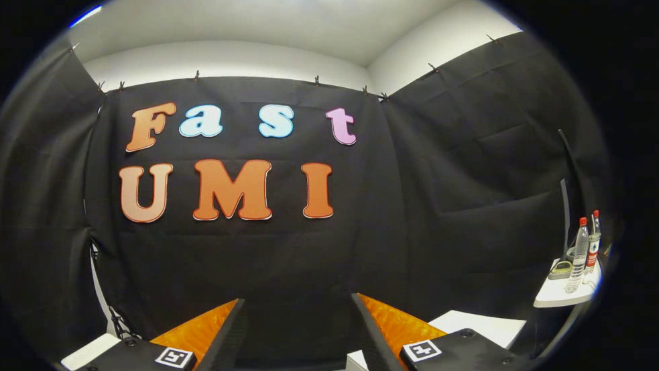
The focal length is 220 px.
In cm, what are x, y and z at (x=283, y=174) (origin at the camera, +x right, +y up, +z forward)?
(-24.9, 7.5, 119.5)

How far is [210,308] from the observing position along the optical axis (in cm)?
86.7

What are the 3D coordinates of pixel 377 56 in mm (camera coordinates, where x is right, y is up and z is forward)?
(675, 1903, 2307)

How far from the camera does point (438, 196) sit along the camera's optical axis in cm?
122.8

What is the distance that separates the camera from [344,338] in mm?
1067

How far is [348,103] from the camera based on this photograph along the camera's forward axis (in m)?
1.55

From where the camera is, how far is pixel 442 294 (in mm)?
1036

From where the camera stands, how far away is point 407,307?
1213 millimetres

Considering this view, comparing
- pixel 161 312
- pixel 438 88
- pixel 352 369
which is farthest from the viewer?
pixel 438 88

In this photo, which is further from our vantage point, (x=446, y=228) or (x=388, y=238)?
(x=388, y=238)

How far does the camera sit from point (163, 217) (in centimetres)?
89.8

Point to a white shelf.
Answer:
(558, 295)

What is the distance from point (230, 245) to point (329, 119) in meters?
1.08

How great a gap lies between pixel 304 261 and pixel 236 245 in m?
0.38

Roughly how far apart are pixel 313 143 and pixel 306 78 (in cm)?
121.8

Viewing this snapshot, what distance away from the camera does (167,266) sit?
84.4 centimetres

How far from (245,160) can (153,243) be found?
29.07 inches

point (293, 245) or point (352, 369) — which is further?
point (293, 245)
